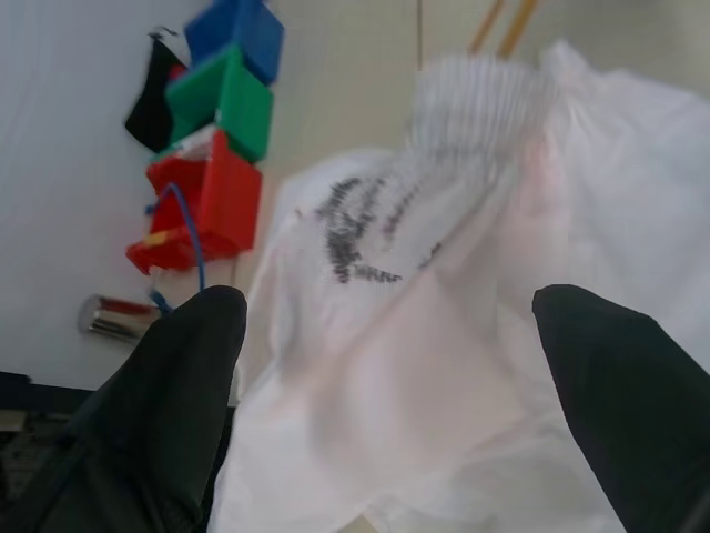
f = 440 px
From where this photo was taken, how far away is pixel (194, 317)? I need it in meters. Just the number. 0.079
I wonder if pixel (257, 78) is further away from the camera than pixel (666, 195). yes
Let me know the depth of pixel (98, 292). I need it in meters. Just the number. 0.539
Say the depth of pixel (285, 123). I need it in meters. Just the number. 0.538
